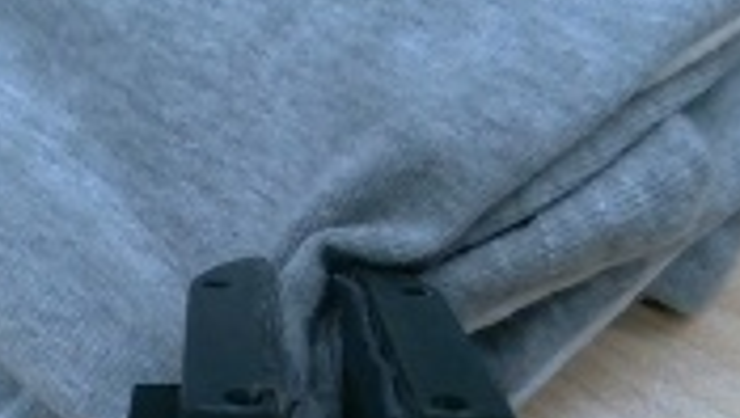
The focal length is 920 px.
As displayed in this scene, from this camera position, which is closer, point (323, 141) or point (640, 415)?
point (323, 141)

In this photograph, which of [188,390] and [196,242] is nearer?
[188,390]

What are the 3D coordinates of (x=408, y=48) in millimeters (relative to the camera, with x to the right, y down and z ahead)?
(4, -17, 102)

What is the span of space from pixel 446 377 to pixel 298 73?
4.1 centimetres

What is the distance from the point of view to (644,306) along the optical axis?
0.462 feet

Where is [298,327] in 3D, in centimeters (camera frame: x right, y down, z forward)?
(-0.8, 1.3, 9.7)

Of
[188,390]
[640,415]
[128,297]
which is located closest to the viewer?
[188,390]

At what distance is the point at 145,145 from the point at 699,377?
83 millimetres

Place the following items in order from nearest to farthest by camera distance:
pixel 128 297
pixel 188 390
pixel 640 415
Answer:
pixel 188 390 < pixel 128 297 < pixel 640 415

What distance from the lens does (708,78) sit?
0.106 m

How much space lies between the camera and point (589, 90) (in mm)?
98

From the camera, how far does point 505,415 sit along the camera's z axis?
0.074m

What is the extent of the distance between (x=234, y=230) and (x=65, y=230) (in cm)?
1.9

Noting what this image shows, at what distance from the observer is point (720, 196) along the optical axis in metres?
0.108

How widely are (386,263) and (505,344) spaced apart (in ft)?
0.074

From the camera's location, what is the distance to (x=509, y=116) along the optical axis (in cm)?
9.7

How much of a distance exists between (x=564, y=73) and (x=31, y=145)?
59 mm

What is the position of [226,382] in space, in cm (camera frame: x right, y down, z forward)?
(-1.2, 1.5, 7.6)

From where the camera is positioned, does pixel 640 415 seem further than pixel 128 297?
Yes

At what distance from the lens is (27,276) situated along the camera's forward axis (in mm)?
96

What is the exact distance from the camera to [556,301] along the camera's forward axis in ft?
0.372

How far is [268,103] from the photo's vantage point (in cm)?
10.3
